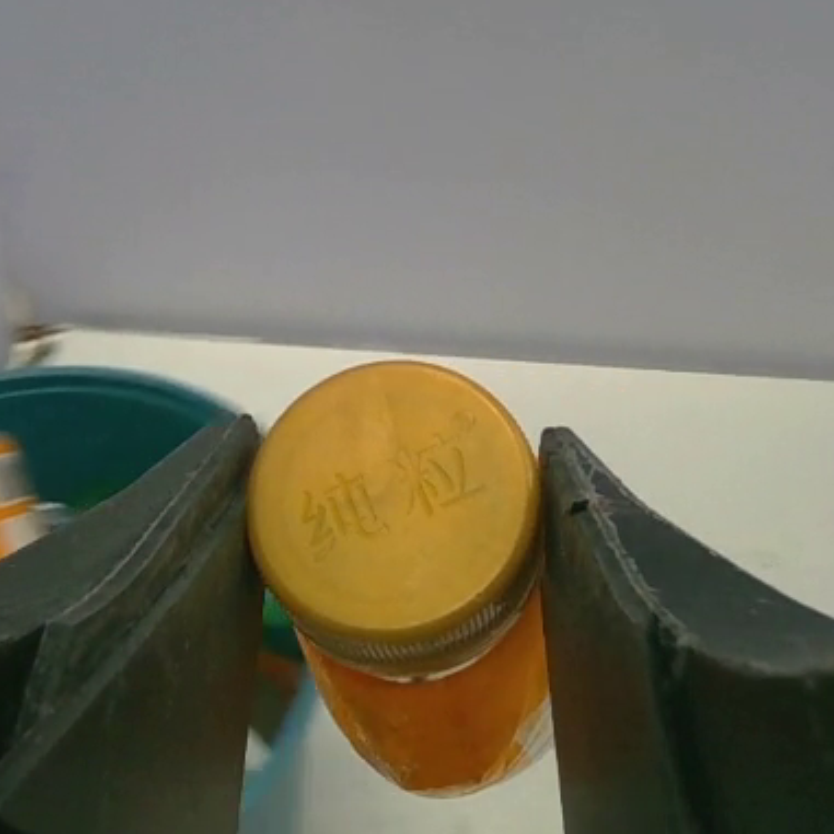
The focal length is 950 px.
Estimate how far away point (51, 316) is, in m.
0.858
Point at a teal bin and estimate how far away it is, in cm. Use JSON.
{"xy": [99, 421], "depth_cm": 43.4}
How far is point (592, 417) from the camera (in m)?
0.826
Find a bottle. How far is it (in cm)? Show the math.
Position in the image: (395, 473)
Endpoints: (269, 586), (538, 571)
Size in the image = sqrt((538 - 269)^2 + (586 - 571)^2) = 269 px
Physical size: about 3.2 cm
Depth = focal length * physical size / size in the image = 950 * 3.2 / 269 = 11.3 cm
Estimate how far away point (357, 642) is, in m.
0.109
